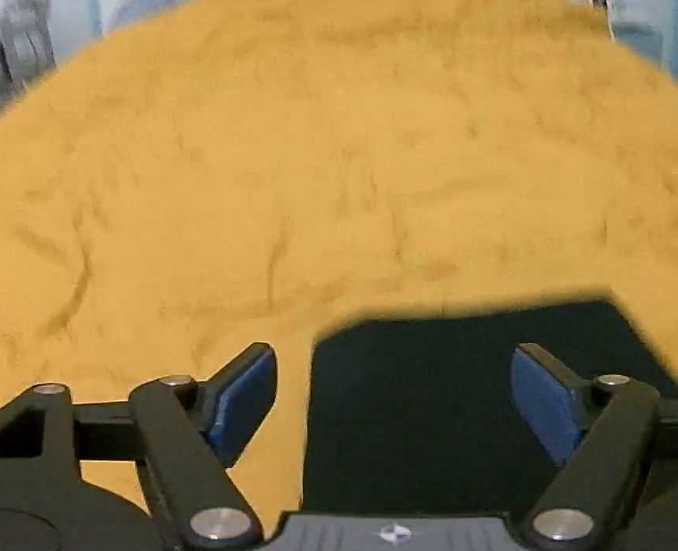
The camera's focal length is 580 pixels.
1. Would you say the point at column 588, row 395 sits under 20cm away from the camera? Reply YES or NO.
YES
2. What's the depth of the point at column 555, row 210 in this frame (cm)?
It's about 58.4cm away.
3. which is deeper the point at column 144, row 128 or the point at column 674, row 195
The point at column 144, row 128 sits farther back.
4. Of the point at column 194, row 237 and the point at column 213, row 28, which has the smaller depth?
The nearer one is the point at column 194, row 237.
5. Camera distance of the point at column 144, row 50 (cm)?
129.2cm or so.
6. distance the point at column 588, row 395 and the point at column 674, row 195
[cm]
59.3cm or so.
